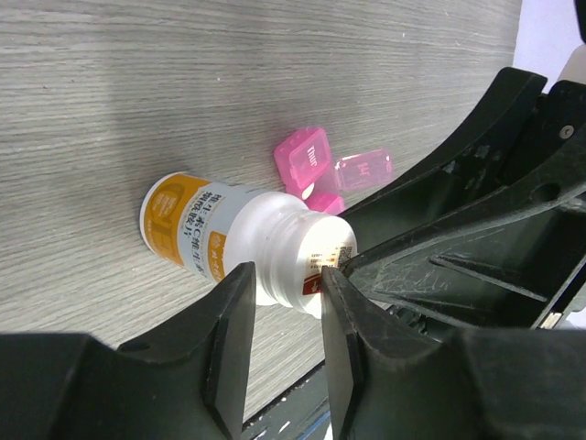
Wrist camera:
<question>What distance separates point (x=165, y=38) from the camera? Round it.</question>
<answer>~20 centimetres</answer>
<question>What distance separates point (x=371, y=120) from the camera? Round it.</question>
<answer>~35 centimetres</answer>
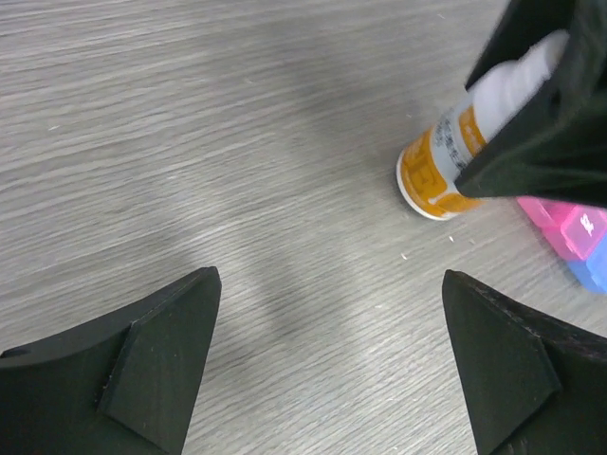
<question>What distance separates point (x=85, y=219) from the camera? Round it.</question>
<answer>~19 centimetres</answer>
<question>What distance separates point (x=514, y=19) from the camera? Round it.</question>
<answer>~16 centimetres</answer>
